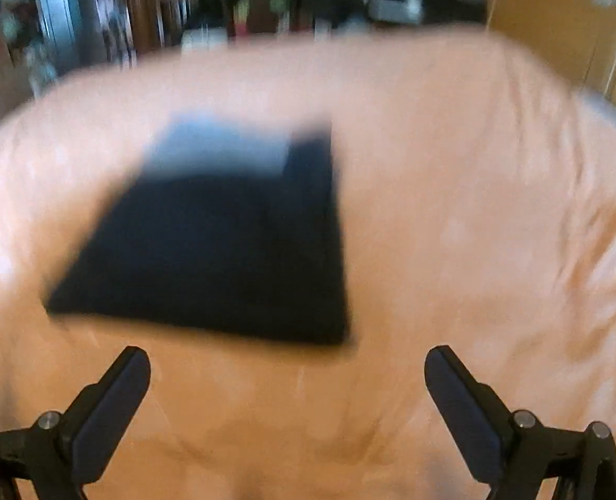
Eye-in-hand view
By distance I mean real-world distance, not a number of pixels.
Q1. Measure the straight-line distance from point x=383, y=349 to point x=366, y=16. Round it.
A1. 55 in

Q2. Looking at this photo, what's the depth of point x=206, y=217? Round it.
A2. 13 in

Q3. Which is nearer in depth, point x=143, y=288 or point x=386, y=454?
A3. Point x=386, y=454

Q4. Report the point-to-point distance between point x=498, y=368 and point x=297, y=425. Round it.
A4. 7 in

Q5. What's the depth to point x=366, y=16? Round it.
A5. 44 in

